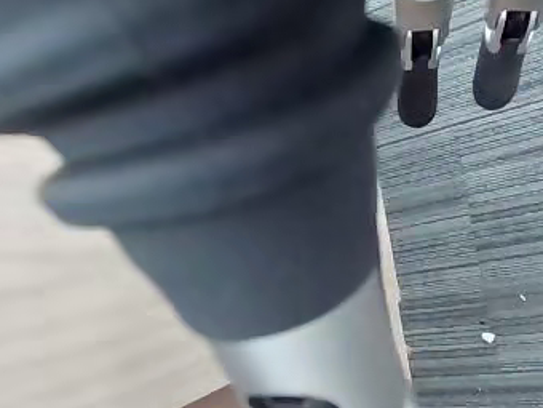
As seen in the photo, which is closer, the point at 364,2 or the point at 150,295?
the point at 364,2

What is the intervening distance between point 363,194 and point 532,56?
57.7cm

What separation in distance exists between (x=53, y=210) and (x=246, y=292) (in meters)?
0.03

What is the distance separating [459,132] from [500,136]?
51mm

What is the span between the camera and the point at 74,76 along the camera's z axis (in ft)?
0.16

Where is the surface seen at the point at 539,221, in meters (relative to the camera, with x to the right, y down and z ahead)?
(0.313, 0.020, 0.531)

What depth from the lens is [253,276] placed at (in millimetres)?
64

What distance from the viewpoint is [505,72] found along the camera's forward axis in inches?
6.76

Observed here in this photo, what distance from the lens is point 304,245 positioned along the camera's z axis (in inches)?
2.52

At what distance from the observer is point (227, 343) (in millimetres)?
72

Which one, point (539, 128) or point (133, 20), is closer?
point (133, 20)

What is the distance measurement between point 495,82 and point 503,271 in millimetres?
442

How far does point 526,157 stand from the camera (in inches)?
21.28

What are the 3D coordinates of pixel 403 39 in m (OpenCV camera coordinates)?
(0.043, -0.053, 0.155)

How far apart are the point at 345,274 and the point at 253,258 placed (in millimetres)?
17

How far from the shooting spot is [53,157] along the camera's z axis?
0.794 ft

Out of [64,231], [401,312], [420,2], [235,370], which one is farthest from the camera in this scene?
[401,312]

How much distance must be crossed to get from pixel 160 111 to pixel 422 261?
0.60 m

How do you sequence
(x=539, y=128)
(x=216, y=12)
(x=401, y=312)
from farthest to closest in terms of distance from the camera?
(x=401, y=312), (x=539, y=128), (x=216, y=12)

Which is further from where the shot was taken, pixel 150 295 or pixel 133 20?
pixel 150 295

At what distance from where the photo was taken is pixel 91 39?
0.155 ft

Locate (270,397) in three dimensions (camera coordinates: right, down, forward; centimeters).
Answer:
(0.0, 2.9, 7.2)

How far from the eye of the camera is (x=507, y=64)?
6.62 inches
